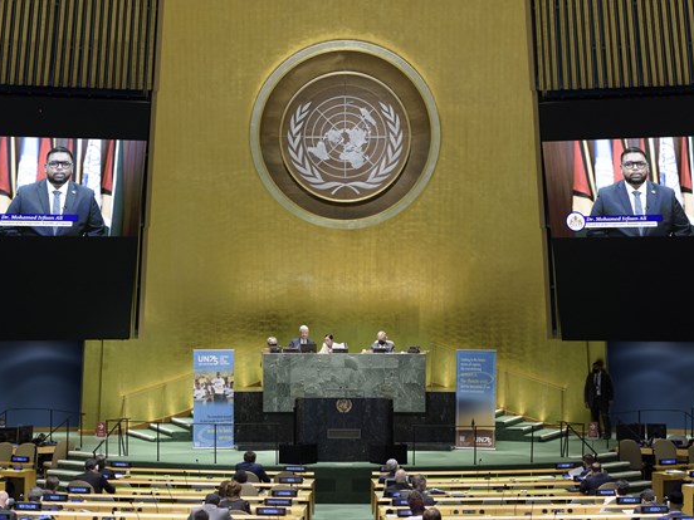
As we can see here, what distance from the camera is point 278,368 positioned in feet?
54.3

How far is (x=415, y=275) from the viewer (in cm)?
1955

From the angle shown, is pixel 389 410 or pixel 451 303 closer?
pixel 389 410

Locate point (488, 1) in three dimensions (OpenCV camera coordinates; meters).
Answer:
(2.59, -4.73, 19.58)

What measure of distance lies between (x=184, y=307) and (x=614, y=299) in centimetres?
756

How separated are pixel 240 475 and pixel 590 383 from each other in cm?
894

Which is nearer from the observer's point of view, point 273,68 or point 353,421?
point 353,421

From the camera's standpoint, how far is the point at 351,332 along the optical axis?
64.0 ft

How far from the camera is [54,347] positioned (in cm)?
1956

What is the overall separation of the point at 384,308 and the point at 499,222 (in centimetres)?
262

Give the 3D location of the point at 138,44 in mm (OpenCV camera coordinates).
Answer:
(-3637, -3769, 18699)

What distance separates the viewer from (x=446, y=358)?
19.3m

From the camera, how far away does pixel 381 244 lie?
773 inches

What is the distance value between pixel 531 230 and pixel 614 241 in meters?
2.24

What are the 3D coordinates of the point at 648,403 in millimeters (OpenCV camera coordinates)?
(5532, 2645, 19663)

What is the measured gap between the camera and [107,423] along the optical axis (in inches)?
721

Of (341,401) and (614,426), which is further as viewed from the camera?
(614,426)

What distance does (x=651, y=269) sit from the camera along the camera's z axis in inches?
678

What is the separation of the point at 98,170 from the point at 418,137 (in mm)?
5850

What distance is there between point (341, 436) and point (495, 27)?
333 inches

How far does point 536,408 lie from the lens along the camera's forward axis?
1899 centimetres
